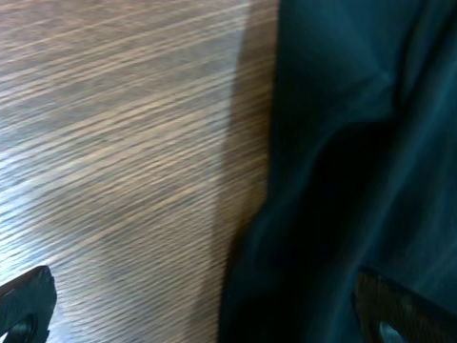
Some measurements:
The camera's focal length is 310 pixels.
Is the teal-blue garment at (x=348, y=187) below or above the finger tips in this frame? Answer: above
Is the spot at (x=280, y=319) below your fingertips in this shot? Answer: yes
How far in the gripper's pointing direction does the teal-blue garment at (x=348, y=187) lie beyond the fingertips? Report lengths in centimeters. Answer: 6.2
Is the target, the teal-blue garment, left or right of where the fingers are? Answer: right
